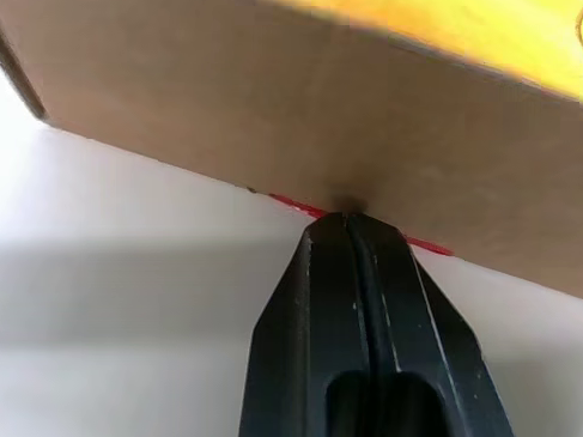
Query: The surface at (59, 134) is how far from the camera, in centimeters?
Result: 9.9 cm
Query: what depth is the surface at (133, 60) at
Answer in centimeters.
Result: 6.4 cm
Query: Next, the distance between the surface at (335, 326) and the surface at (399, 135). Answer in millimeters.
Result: 28 mm
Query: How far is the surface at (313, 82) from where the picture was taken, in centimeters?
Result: 6.0 cm
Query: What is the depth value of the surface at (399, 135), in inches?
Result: 2.6 in
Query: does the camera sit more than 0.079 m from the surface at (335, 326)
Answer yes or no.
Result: no
